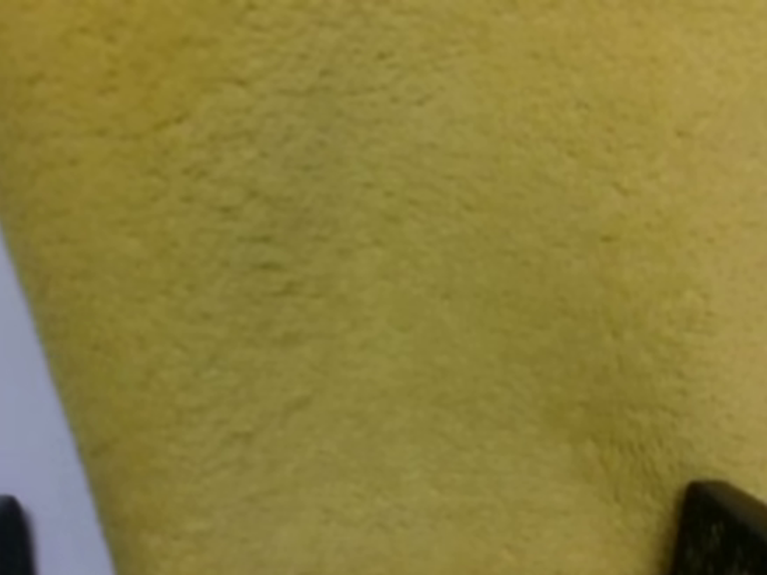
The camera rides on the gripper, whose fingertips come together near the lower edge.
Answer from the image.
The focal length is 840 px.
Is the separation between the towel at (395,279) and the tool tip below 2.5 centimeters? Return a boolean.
False
